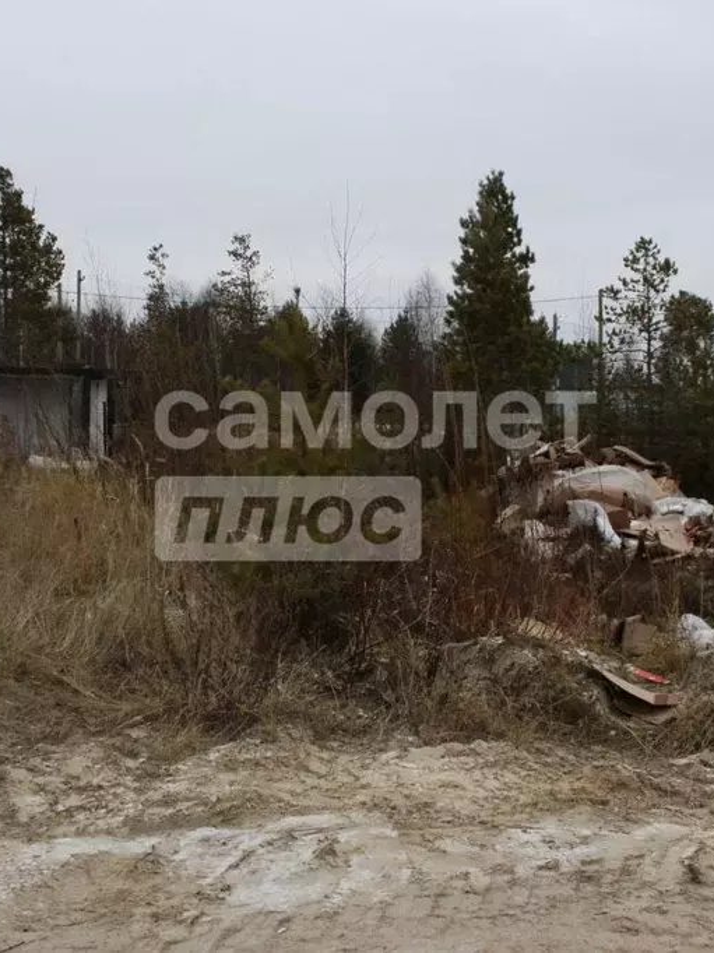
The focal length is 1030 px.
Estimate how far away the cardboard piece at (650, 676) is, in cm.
547.3
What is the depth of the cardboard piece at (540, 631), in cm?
569.5
